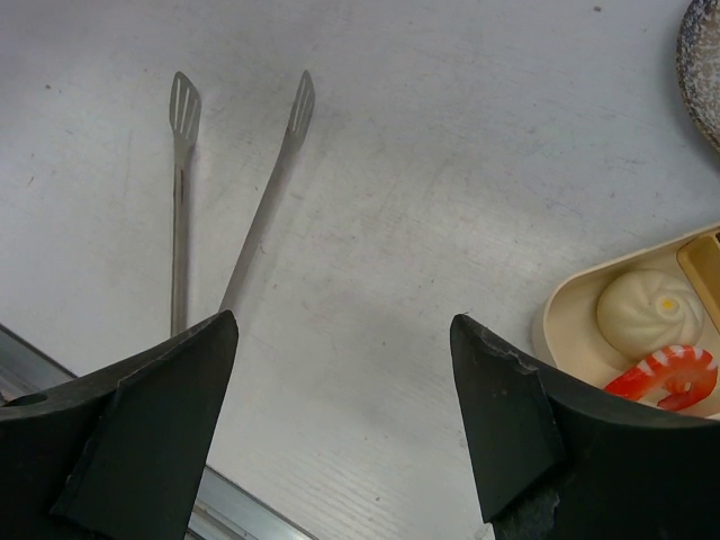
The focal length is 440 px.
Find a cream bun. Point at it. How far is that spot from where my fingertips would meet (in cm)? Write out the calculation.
Where the fingertips would meet: pixel (341, 325), depth ~ 14.9 cm
Cream bun: pixel (649, 309), depth ~ 26.4 cm
Forward = object depth - fingertip depth = 26.4 - 14.9 = 11.5 cm
Right of the fingertips ~ 18.1 cm
Down from the fingertips ~ 0.4 cm
Distance = sqrt(forward**2 + right**2 + down**2) = sqrt(11.5**2 + 18.1**2 + 0.4**2) = 21.4 cm
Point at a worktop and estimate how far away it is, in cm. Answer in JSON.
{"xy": [450, 169], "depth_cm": 35.5}
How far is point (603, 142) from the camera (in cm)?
34.4
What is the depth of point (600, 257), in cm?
31.7
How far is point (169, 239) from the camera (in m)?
0.37
